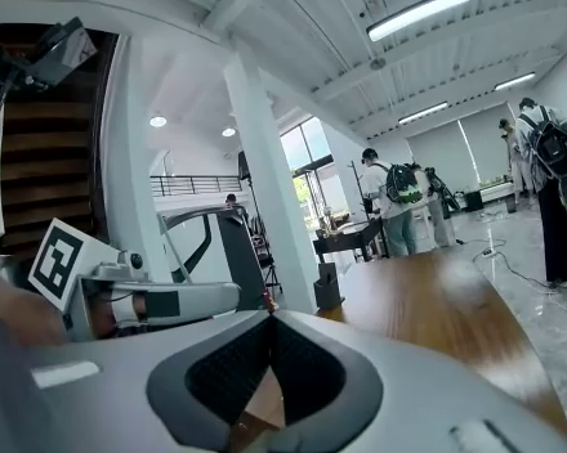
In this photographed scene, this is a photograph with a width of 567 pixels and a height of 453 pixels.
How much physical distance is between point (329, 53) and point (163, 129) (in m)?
5.673

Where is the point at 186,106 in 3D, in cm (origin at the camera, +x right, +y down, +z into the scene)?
(-266.7, -332.3, 442.4)

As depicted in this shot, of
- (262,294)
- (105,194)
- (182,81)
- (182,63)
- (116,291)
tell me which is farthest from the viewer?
(182,81)

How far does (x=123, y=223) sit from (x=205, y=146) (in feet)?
22.232

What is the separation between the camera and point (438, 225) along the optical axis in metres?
2.648

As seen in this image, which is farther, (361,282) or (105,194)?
(105,194)

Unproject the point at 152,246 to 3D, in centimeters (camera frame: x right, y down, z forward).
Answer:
(-61.2, 10.1, 80.3)

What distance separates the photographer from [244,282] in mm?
1416

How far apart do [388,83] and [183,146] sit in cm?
642.4

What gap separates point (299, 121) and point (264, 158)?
587.5 centimetres

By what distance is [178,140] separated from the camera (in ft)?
19.471

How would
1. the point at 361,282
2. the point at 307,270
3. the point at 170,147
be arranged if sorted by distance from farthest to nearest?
the point at 170,147 → the point at 307,270 → the point at 361,282

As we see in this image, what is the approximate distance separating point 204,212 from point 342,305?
1.092 meters

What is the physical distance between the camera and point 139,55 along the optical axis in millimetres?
807

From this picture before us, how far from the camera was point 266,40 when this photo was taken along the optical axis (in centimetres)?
145.0

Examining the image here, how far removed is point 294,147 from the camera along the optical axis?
262.51 inches

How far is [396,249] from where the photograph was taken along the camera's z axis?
2197 mm

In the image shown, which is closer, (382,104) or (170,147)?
(382,104)

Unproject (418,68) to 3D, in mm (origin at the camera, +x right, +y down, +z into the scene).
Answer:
(2187, -2450, 2194)

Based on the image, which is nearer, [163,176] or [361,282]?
[361,282]

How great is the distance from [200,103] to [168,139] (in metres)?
2.065

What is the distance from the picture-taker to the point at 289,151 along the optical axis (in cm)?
682.7

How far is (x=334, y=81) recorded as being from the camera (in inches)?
90.45
